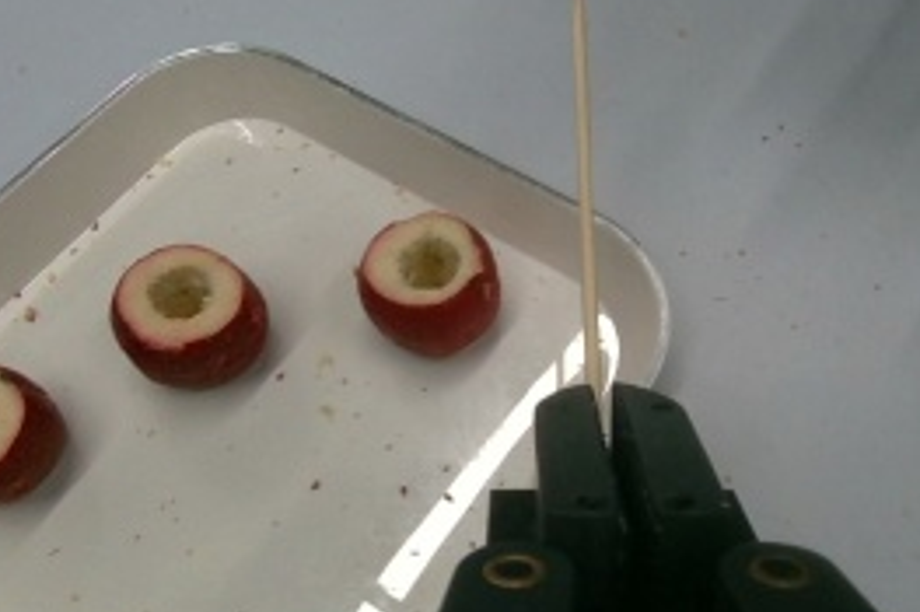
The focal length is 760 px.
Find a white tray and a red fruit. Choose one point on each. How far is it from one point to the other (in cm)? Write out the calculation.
White tray: pixel (243, 533), depth ≈ 15.8 cm
Red fruit: pixel (428, 274), depth ≈ 17.1 cm
Offset across the image ≈ 6.7 cm
Depth offset = 17.1 - 15.8 = 1.3 cm
Distance = √(offset across the image² + depth offset²) = √(6.7² + 1.3²) = 6.8 cm
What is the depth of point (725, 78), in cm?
21.2
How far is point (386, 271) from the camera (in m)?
0.160
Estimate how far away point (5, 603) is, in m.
0.153
